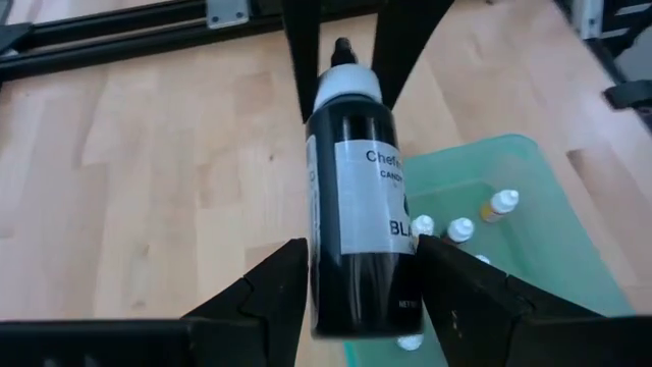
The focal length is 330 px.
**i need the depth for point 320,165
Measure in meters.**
Roughly 0.110 m

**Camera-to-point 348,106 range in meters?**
Roughly 0.114 m

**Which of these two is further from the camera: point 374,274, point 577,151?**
Point 577,151

